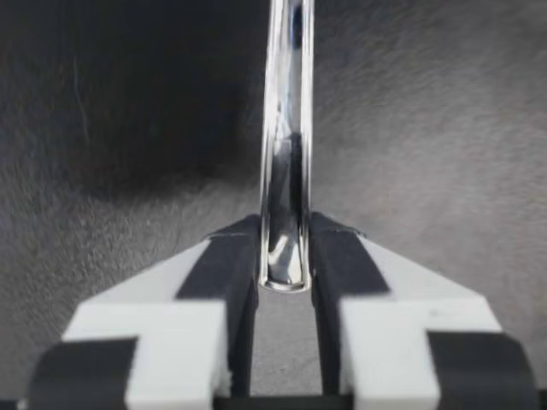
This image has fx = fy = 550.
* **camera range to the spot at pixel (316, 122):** 20.2 centimetres
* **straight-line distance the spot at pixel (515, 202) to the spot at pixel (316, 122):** 9.3 centimetres
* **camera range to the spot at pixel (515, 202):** 22.7 centimetres
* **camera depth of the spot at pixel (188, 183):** 20.0 centimetres
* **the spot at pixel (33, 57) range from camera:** 18.0 centimetres
